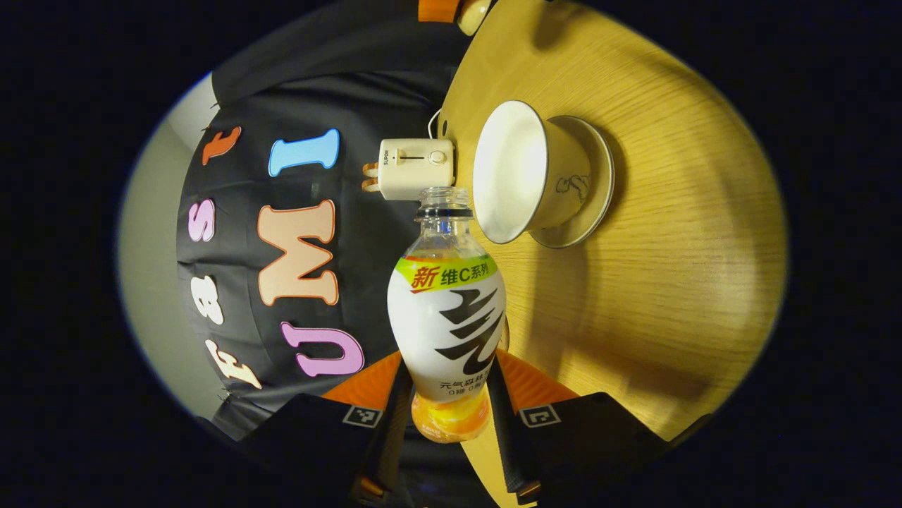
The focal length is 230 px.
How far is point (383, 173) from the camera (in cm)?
39.8
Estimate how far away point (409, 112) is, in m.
0.64
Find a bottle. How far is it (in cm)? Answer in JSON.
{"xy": [446, 298], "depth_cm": 8.2}
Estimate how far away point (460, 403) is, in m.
0.10
